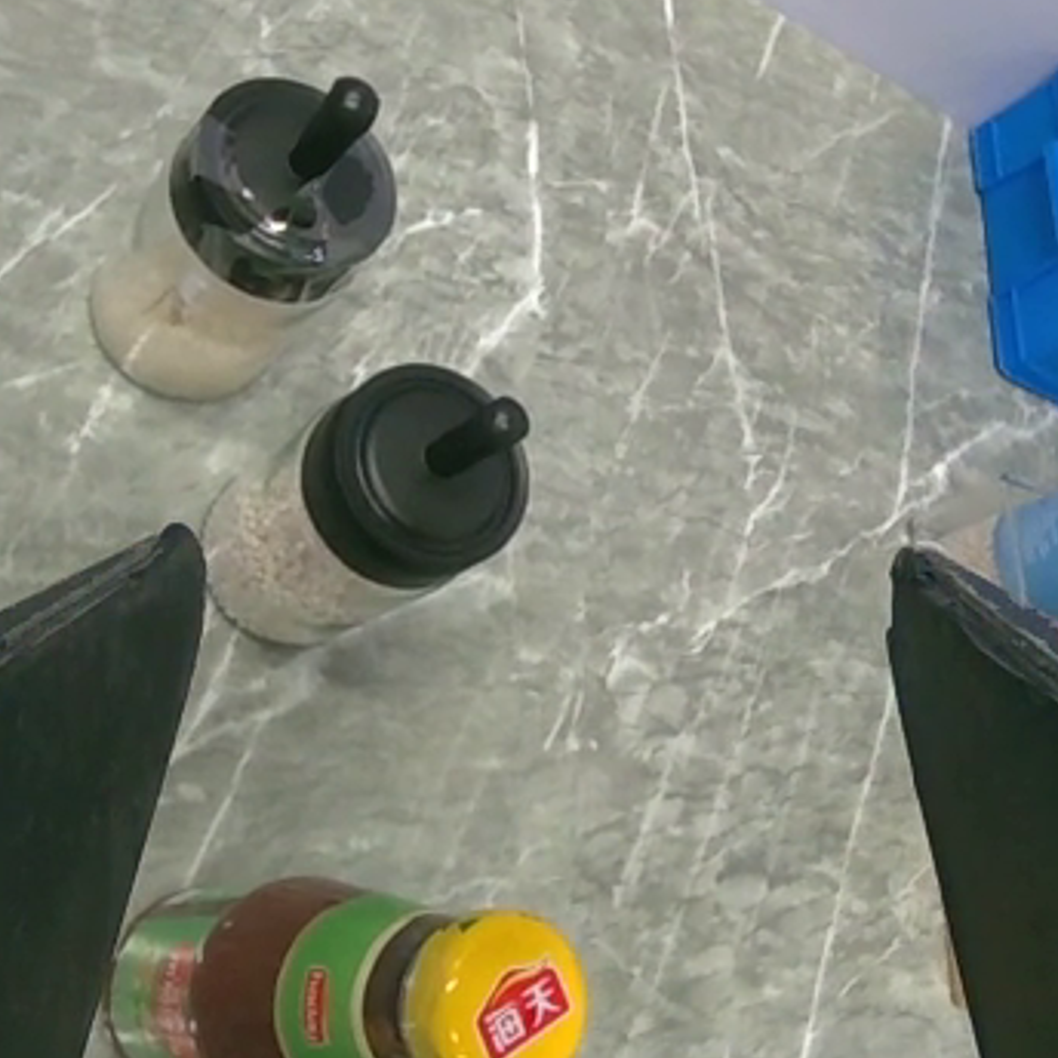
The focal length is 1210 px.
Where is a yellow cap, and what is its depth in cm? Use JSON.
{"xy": [493, 985], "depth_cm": 21.4}
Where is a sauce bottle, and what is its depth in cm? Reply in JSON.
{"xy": [296, 994], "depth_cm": 24.7}
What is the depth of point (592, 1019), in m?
0.431
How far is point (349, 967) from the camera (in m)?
0.238
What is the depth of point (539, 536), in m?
0.489
